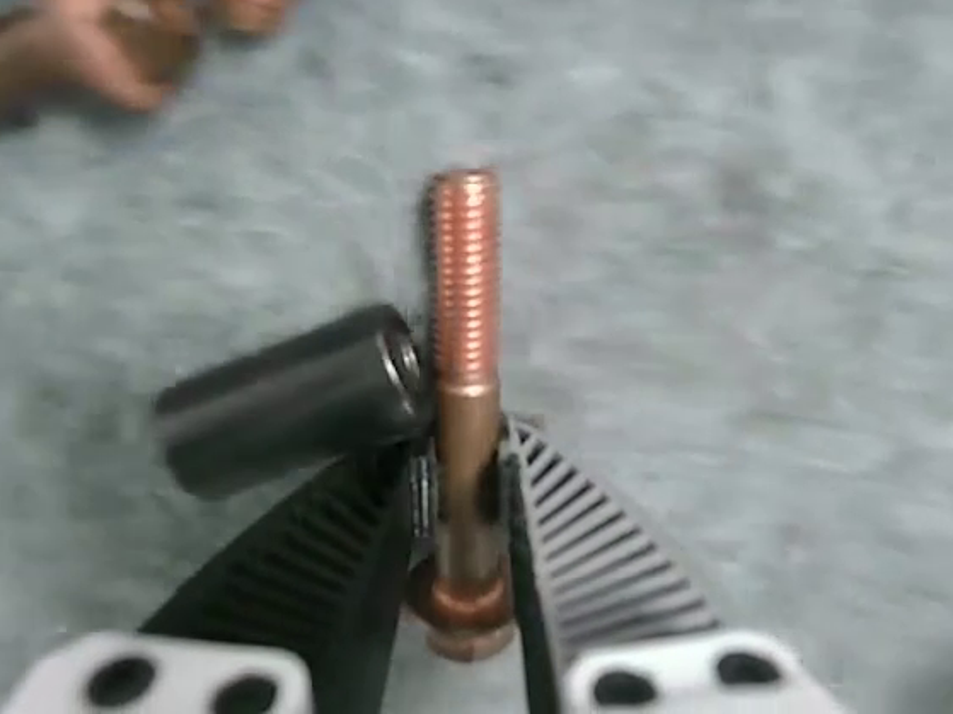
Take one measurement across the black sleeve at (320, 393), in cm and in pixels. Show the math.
True span ≈ 4.1 cm
Opposite edges: (168, 444), (422, 360)
Span in pixels = √((422 − 168)² + (444 − 360)²) = 268 px
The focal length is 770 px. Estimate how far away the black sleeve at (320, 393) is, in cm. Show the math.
Distance = focal length × true span ÷ span in pixels = 770 × 4.1 ÷ 268 = 11.8 cm
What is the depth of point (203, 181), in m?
0.104
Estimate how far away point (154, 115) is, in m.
0.100
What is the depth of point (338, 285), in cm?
10.9
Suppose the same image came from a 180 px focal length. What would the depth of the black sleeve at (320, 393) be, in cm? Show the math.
Distance = focal length × true span ÷ span in pixels = 180 × 4.1 ÷ 268 = 2.8 cm
